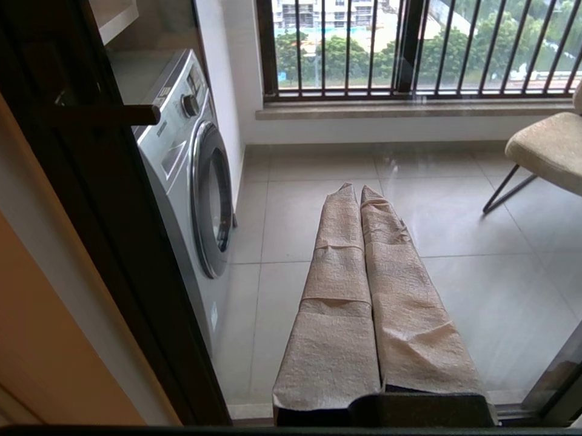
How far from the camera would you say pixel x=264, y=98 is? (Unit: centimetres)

217.4

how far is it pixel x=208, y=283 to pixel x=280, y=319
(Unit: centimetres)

38.5

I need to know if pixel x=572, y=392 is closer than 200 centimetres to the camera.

Yes.

